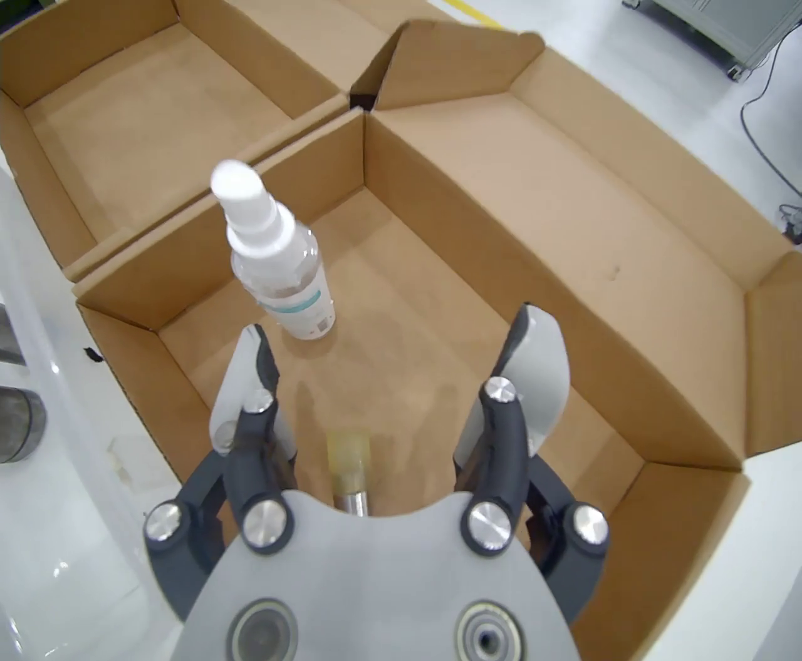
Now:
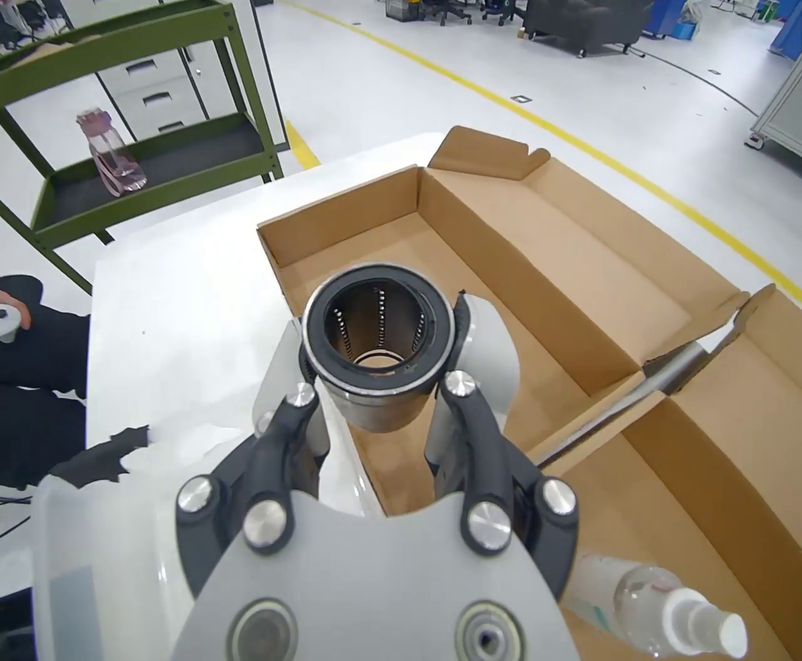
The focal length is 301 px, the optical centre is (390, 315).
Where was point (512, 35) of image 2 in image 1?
out of view
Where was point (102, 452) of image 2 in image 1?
out of view
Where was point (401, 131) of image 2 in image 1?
out of view
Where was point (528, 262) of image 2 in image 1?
[250, 21]
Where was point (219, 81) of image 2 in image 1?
out of view
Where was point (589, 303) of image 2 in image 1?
[312, 50]
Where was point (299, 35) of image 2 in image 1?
out of view
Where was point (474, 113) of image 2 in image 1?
out of view
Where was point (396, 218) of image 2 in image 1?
[154, 33]
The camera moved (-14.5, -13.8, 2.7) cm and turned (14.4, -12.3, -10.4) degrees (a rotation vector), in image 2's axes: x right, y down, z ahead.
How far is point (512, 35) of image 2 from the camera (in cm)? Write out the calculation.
In image 1: out of view, so can't triangulate
Depth by eye ≈ 287.3 cm
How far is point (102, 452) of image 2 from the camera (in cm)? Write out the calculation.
In image 1: out of view, so can't triangulate
Depth by eye ≈ 17.3 cm
